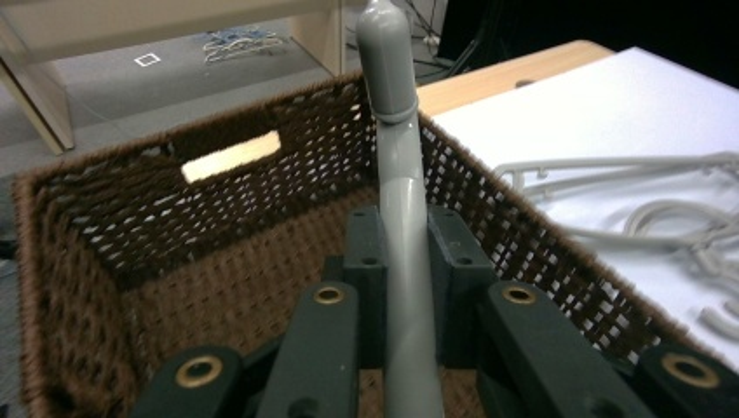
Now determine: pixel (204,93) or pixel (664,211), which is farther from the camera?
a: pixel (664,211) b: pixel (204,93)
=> b
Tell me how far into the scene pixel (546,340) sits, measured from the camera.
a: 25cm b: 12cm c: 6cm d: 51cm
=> c
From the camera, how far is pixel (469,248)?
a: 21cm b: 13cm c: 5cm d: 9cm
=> d
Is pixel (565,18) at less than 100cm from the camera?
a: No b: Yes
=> a
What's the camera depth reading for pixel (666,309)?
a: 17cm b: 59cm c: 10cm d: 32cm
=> d
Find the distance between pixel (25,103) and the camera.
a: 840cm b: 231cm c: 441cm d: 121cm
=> d
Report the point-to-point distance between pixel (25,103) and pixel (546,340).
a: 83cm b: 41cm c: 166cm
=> c
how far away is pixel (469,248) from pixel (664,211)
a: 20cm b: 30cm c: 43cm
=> c
